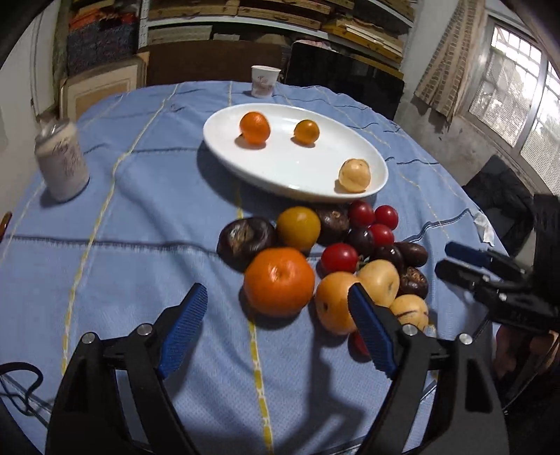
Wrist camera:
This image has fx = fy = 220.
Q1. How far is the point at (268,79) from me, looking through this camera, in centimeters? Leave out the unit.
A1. 43.1

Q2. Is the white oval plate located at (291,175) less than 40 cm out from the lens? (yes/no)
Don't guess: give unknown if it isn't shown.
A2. Yes.

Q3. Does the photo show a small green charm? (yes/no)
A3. No.

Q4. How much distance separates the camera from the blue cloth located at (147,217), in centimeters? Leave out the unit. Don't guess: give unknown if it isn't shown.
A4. 17.4

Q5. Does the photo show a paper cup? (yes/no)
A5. Yes.

